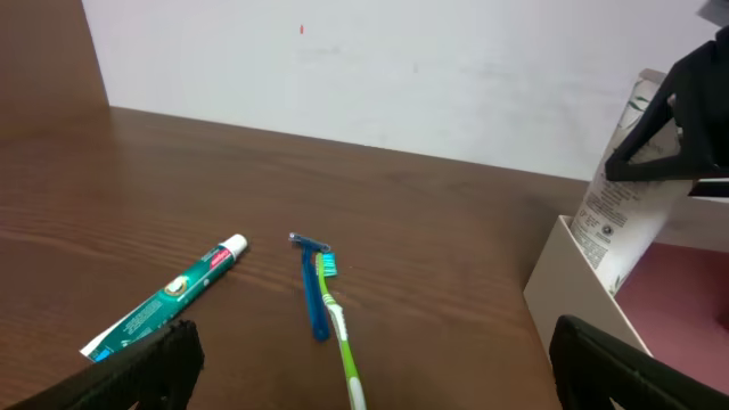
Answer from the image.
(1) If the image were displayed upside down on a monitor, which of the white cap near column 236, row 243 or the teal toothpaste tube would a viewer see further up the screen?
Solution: The teal toothpaste tube
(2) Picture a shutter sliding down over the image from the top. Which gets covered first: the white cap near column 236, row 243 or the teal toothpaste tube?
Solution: The white cap
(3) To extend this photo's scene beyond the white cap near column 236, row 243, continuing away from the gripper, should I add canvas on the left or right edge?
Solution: Left
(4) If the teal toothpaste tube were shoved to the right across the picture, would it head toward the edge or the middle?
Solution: The middle
